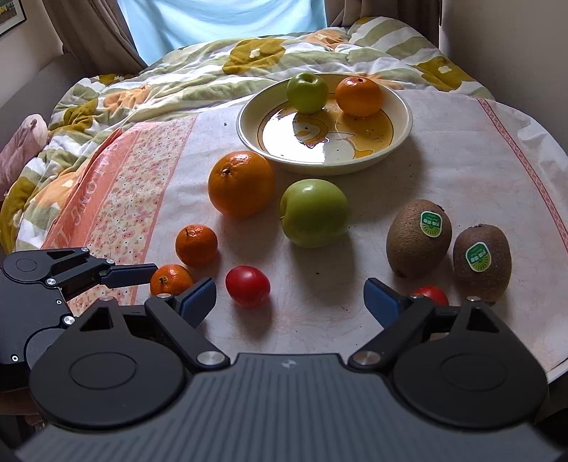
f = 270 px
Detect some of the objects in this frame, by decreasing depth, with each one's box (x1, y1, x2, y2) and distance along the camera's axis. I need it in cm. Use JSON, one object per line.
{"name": "brown curtain", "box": [325, 0, 441, 46], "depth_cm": 92.1}
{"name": "floral bed comforter", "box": [0, 17, 492, 253], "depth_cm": 87.2}
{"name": "green apple", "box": [286, 72, 328, 114], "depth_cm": 28.5}
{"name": "white yellow plate", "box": [237, 74, 413, 176], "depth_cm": 28.2}
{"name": "orange fruit", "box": [335, 76, 383, 117], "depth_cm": 27.2}
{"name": "white pink tablecloth", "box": [46, 90, 568, 371], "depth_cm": 24.3}
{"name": "orange fruit", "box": [208, 151, 274, 219], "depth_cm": 21.2}
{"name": "orange fruit", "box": [175, 224, 218, 267], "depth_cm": 20.4}
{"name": "green apple", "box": [280, 179, 350, 248], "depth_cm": 18.7}
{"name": "orange fruit", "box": [150, 264, 194, 296], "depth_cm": 18.6}
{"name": "red cherry tomato", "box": [225, 265, 271, 308], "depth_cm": 18.1}
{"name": "brown kiwi", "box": [386, 199, 452, 279], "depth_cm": 16.7}
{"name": "red cherry tomato", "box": [413, 286, 449, 306], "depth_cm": 15.2}
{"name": "brown kiwi", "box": [453, 224, 512, 302], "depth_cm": 14.0}

